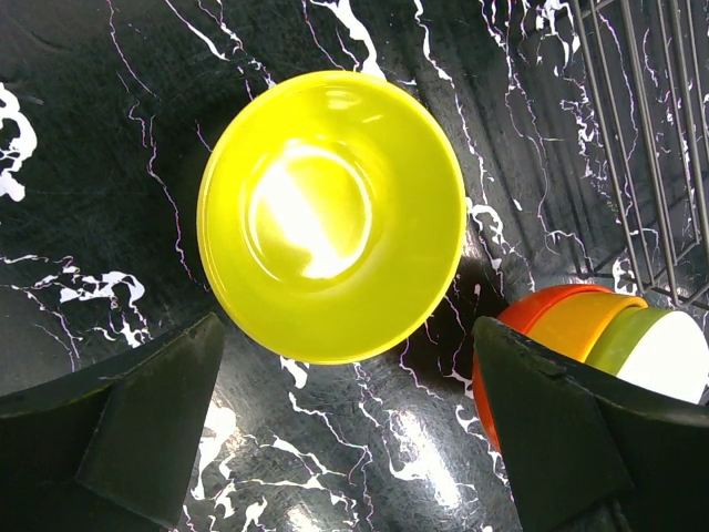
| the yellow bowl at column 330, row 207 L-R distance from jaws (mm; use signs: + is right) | -11 |
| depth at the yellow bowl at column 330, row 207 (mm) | 209 |
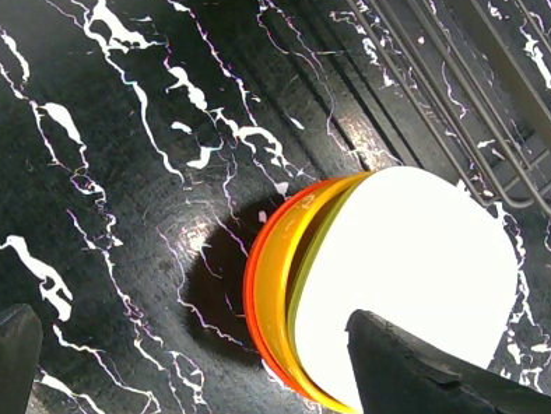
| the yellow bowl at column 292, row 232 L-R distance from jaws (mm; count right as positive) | 39 |
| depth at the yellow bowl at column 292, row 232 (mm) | 228 |
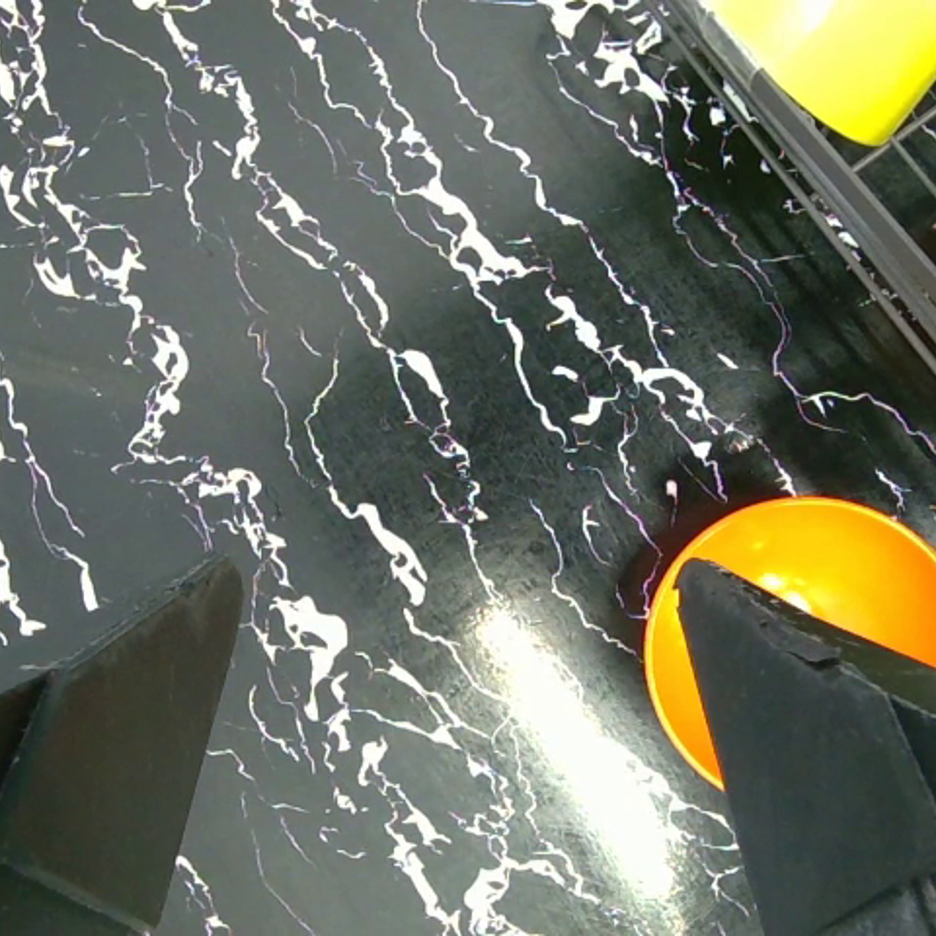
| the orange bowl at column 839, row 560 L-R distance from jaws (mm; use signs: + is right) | 145 |
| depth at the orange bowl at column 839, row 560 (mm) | 294 |
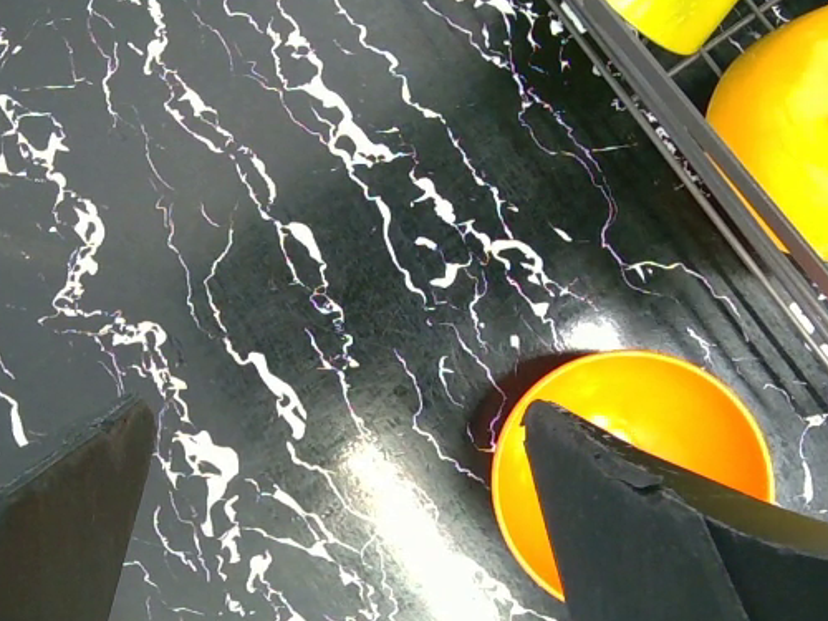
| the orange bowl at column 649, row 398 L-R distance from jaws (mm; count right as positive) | 140 |
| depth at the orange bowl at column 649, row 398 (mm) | 295 |
